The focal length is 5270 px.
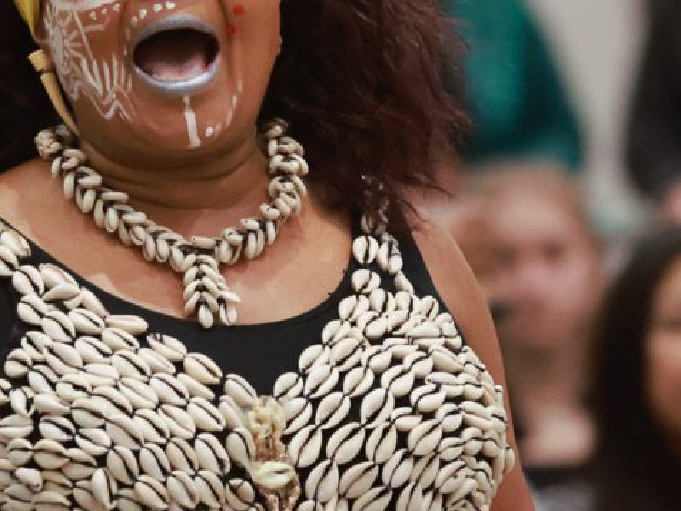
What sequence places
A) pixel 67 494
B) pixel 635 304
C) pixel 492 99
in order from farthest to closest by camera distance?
pixel 492 99, pixel 635 304, pixel 67 494

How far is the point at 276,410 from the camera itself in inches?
152

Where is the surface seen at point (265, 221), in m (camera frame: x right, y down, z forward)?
(-0.06, -0.03, 4.11)

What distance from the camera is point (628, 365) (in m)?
7.05

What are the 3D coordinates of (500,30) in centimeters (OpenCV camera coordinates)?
(26, -37, 863)

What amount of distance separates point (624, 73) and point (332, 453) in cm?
852

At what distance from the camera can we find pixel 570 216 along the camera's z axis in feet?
26.9

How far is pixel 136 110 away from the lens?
3965mm

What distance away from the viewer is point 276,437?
3.85 meters

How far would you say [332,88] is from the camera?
4.35 metres

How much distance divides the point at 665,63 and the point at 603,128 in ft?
11.5

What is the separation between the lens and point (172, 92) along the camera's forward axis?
3948 mm

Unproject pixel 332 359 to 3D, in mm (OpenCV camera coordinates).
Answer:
(-6, 78, 3940)

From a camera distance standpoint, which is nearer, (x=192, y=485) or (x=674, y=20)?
(x=192, y=485)

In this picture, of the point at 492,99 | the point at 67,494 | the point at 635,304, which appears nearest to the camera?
the point at 67,494

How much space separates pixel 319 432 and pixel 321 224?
0.37m

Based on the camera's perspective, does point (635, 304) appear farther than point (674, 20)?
No

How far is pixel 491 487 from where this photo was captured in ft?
13.3

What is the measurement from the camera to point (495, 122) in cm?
871

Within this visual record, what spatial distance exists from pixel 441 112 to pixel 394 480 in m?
0.58

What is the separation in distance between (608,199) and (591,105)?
1.28 ft

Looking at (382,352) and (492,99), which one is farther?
(492,99)

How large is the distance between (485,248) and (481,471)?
396 centimetres
